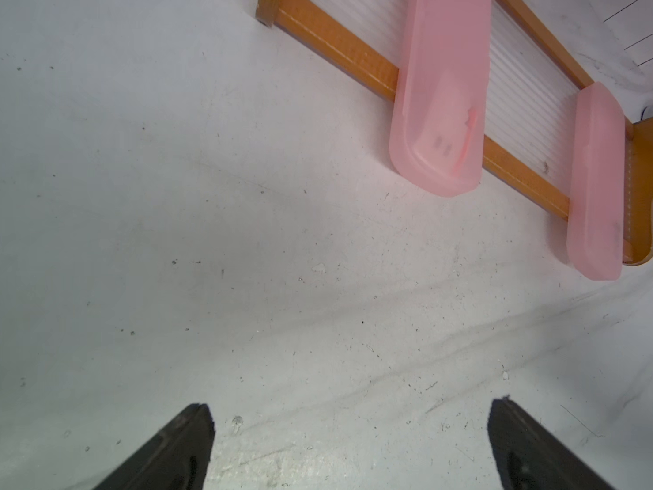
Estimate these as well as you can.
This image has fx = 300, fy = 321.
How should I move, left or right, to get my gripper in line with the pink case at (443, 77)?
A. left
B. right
B

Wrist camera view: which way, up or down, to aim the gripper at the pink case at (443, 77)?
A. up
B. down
A

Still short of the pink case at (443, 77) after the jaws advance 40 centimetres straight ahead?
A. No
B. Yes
A

